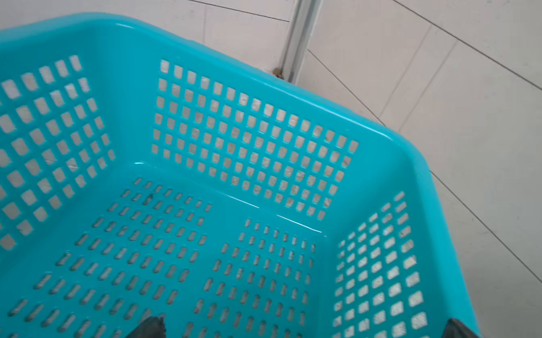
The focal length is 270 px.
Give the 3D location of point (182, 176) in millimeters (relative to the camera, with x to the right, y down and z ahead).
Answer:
(-84, 8, 276)

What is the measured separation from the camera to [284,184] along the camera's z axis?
25.6 cm

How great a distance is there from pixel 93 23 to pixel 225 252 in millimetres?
185

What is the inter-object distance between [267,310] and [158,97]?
189mm

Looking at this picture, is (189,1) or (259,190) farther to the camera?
(189,1)

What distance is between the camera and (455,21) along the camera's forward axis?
238 millimetres

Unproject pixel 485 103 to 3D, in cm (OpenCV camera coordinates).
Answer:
(19.5, -5.6, 22.4)

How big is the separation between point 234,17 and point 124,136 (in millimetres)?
280

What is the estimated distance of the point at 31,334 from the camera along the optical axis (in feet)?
0.55

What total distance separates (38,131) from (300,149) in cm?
18.7

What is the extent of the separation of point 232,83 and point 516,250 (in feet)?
0.93

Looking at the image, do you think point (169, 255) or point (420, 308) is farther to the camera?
point (169, 255)

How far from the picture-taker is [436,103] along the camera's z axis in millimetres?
262

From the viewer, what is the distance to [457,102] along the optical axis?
24.5 centimetres

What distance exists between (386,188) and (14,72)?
0.820 ft

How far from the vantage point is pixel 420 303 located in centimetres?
12.2

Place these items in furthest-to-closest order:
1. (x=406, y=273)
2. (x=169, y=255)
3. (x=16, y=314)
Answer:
(x=169, y=255), (x=16, y=314), (x=406, y=273)

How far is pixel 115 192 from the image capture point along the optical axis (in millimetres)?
250

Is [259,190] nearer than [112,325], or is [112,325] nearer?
[112,325]

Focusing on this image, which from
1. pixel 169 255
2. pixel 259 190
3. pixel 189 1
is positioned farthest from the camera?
pixel 189 1

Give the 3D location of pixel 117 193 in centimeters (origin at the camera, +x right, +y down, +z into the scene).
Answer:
(-12.8, 2.0, 24.9)

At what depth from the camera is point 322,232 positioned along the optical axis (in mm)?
264

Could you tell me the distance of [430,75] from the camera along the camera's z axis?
0.866 ft
